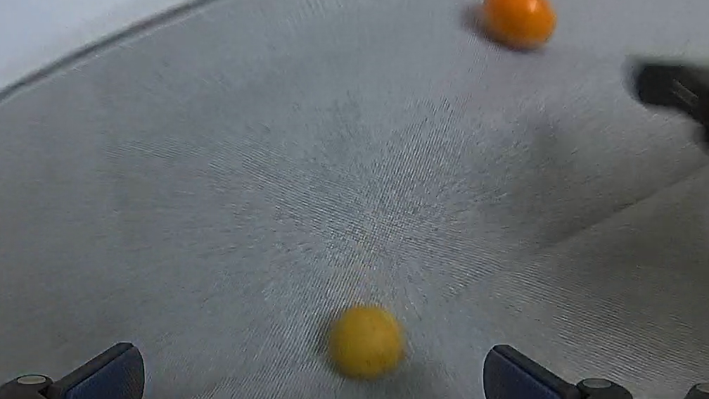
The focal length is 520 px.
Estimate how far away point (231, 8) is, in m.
0.276
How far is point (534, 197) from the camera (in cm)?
20.9
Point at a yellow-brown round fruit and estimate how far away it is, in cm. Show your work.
Pixel: (365, 344)
Edge pixels: (330, 342), (403, 342)
Span in the image = 403 - 330 = 73 px
True span ≈ 2.5 cm
Depth = focal length · true span / span in the image = 520 · 2.5 / 73 = 17.8 cm
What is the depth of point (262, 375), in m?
0.179
